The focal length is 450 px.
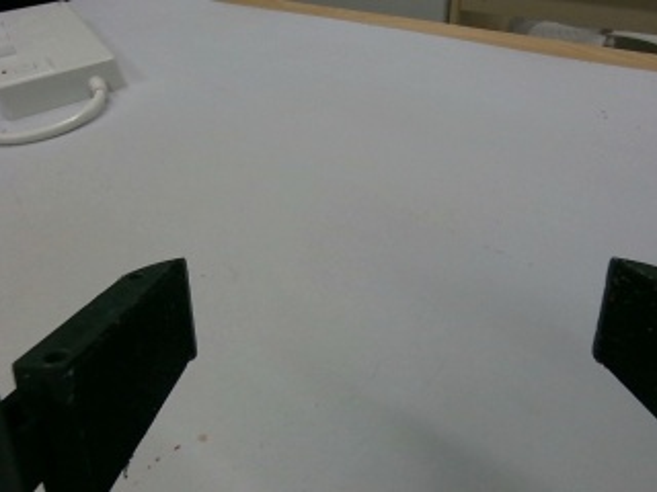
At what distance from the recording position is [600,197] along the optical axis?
215 mm

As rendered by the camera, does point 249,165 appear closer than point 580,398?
No

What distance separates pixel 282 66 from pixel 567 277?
284 mm

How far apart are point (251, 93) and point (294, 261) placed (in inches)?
7.32

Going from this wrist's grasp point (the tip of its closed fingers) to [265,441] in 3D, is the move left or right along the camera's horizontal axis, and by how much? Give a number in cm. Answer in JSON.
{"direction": "left", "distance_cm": 3.5}

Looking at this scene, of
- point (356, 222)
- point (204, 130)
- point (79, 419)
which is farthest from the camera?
point (204, 130)

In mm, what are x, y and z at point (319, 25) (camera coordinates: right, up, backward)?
(-9, 219, -442)

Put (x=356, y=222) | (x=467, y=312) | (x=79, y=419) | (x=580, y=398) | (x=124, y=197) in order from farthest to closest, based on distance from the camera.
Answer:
(x=124, y=197) > (x=356, y=222) > (x=467, y=312) > (x=580, y=398) > (x=79, y=419)

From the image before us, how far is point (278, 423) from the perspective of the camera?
149 millimetres

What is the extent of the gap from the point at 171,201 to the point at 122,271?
5.1 cm

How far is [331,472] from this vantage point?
0.444ft

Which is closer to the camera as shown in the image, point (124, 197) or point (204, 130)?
point (124, 197)

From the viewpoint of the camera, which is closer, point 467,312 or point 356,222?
point 467,312

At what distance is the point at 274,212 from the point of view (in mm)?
231

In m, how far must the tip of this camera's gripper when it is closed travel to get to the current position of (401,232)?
0.102

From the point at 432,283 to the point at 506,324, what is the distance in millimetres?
34

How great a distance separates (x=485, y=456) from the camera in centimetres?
13.4

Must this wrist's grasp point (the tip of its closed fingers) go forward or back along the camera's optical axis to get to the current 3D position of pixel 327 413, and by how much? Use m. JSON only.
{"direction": "forward", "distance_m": 0.038}

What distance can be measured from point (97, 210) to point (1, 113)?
0.589 ft

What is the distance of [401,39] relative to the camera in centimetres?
39.5

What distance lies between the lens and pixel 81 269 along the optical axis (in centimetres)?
21.3

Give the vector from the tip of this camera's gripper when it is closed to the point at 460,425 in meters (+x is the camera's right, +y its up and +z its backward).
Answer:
(0.028, -0.052, -0.030)

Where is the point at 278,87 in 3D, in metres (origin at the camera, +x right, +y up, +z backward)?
(-0.038, 0.121, -0.342)

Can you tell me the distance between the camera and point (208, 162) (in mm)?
271

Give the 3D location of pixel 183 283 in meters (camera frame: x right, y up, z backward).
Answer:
(-0.029, -0.008, -0.092)

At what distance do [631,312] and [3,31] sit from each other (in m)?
0.528

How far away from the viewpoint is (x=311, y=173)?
25.4cm
